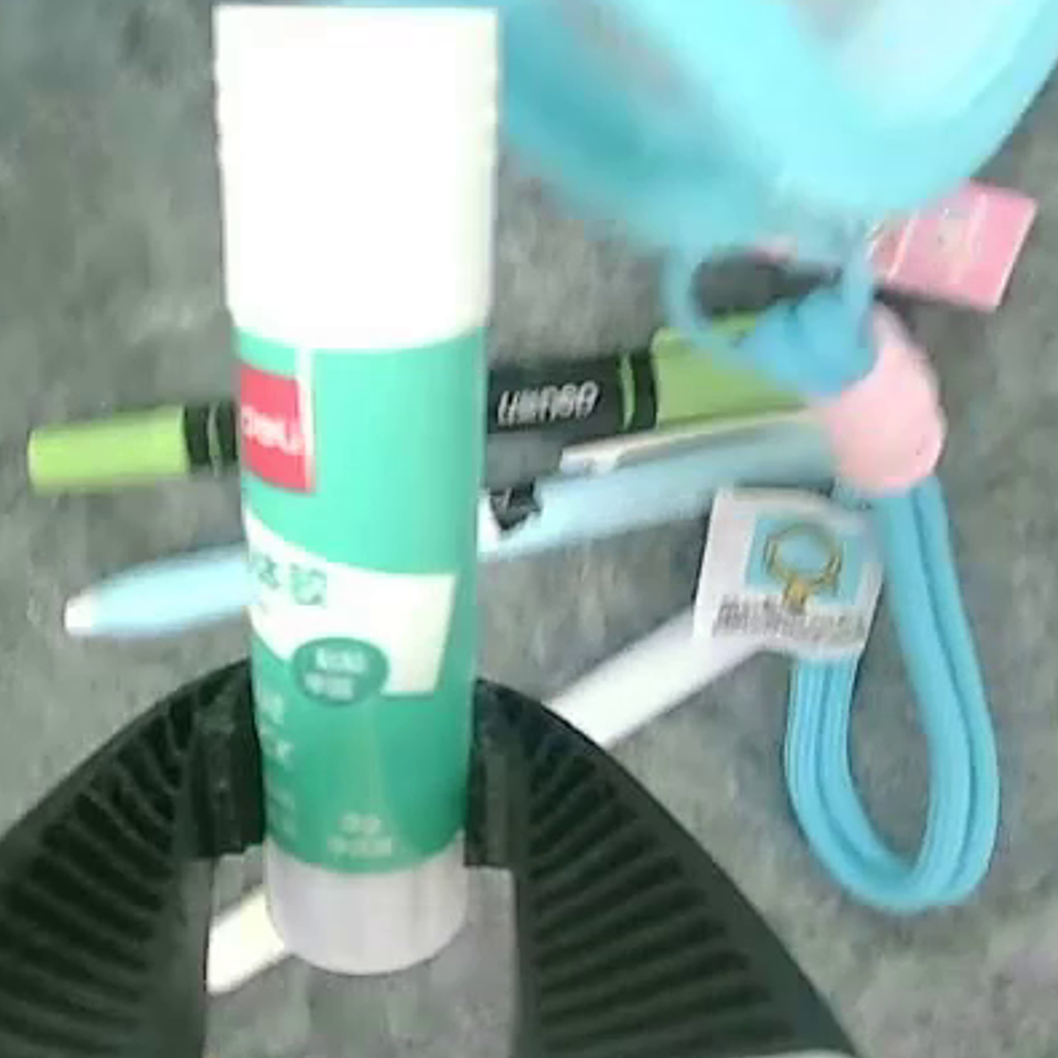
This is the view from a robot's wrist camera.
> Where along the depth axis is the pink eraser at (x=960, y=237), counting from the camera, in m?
around 0.189 m
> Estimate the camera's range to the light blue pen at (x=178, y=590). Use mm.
around 210 mm
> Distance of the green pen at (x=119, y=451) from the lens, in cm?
around 19.9 cm
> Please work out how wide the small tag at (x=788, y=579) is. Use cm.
around 3.2 cm
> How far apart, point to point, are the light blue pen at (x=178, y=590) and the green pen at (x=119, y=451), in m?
around 0.027 m
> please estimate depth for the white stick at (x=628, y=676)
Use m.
around 0.218 m
